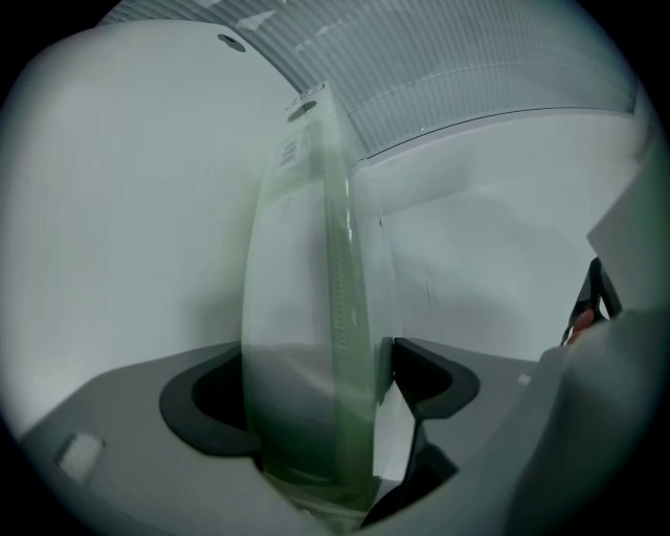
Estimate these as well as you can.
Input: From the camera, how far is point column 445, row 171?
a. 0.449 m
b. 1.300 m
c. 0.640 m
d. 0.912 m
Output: a. 0.449 m
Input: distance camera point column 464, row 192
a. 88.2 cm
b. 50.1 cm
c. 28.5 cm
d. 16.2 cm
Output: b. 50.1 cm
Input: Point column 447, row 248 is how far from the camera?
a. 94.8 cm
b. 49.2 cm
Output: b. 49.2 cm
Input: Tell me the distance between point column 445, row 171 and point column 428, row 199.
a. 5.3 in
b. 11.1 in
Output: a. 5.3 in
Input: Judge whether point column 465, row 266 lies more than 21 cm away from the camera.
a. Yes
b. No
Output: a. Yes
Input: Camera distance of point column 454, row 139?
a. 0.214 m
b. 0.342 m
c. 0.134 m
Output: b. 0.342 m
